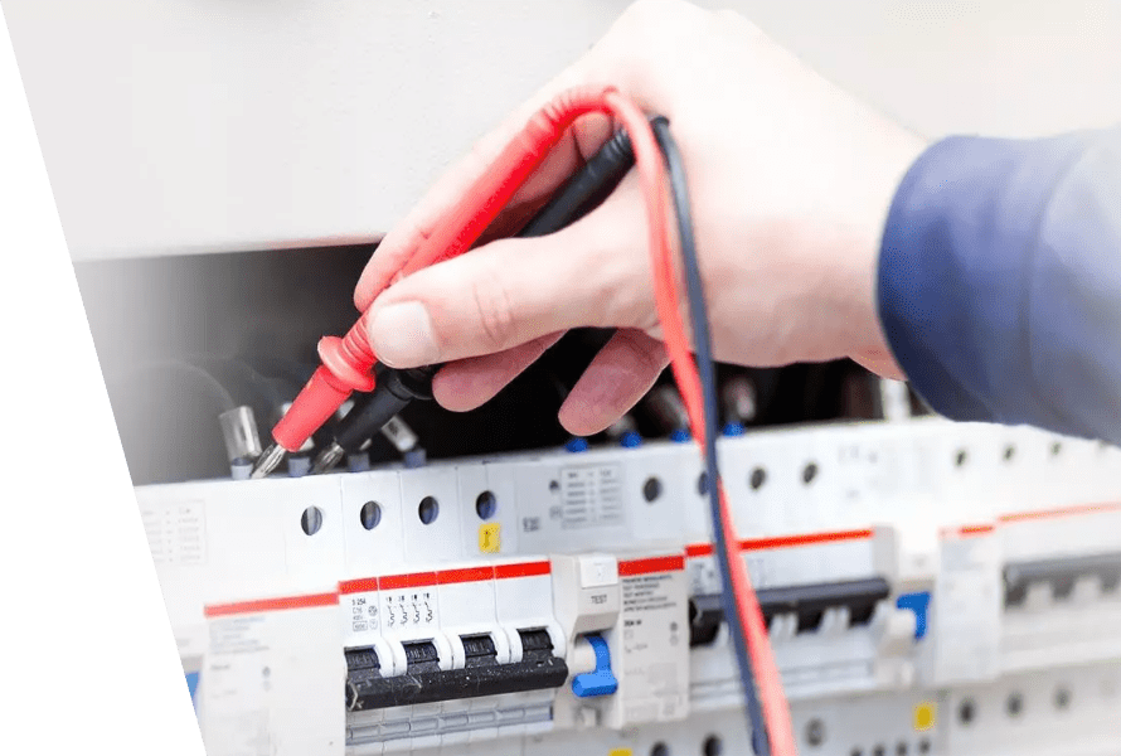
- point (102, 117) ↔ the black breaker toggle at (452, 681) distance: 8 inches
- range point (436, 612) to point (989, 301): 8 inches
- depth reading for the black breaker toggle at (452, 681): 24 inches
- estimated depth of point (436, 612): 25 inches
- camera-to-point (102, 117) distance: 21 inches
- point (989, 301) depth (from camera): 20 inches
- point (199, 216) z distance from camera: 22 inches
